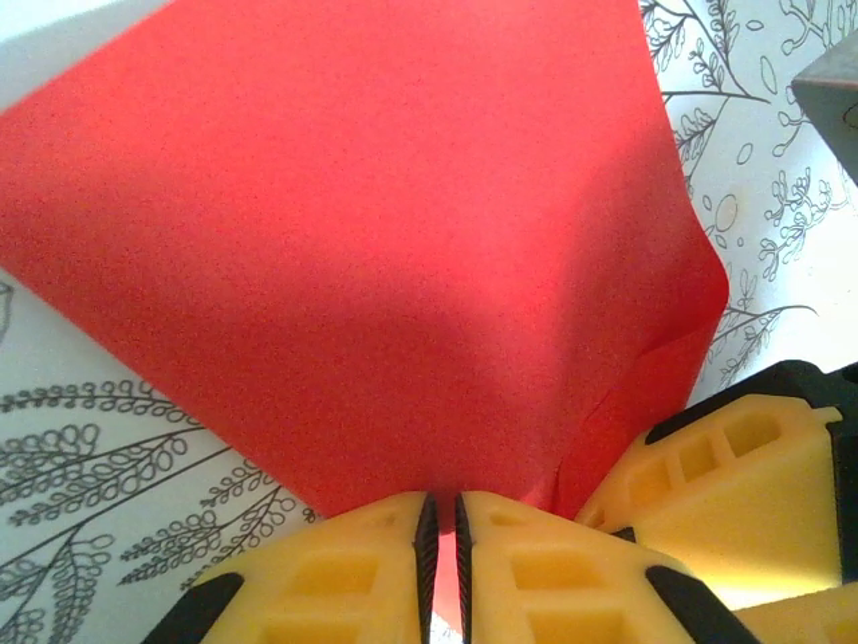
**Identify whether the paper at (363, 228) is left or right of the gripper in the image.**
left

